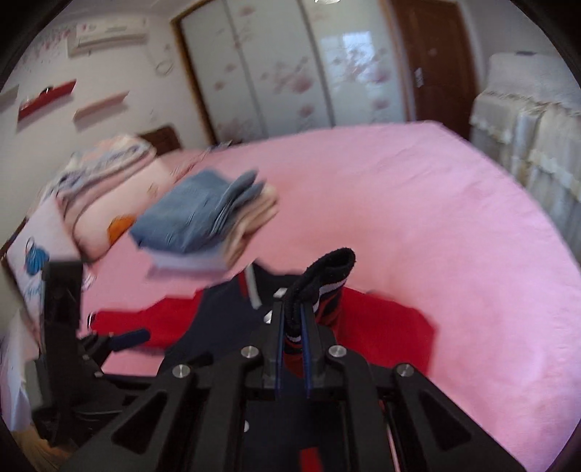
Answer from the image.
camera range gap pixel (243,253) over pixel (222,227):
2.9 inches
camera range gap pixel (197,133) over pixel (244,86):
12.0 inches
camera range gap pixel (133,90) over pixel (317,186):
22.2 inches
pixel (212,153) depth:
65.6 inches
